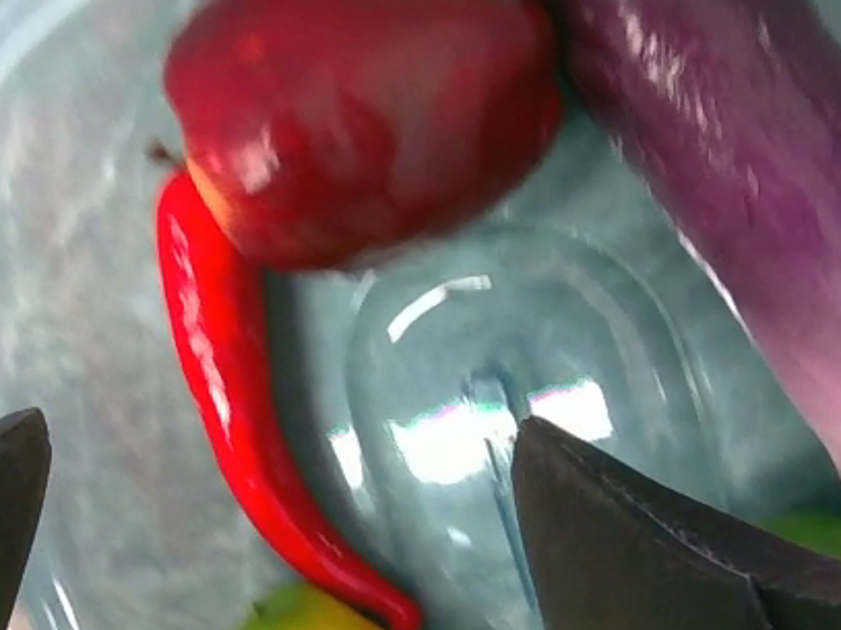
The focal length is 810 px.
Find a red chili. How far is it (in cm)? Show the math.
Position in the image: (211, 281)
Opposite edges: (159, 201), (349, 600)
Size in the image = √((349 − 159)² + (600 − 201)²) = 442 px
Physical size ≈ 13.7 cm
Distance from the camera = focal length × physical size ÷ size in the image = 810 × 13.7 ÷ 442 = 25.1 cm
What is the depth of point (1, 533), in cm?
12.8
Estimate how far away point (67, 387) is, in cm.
31.2
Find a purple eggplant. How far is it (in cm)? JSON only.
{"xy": [703, 54], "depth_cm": 15.4}
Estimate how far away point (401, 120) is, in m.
0.161
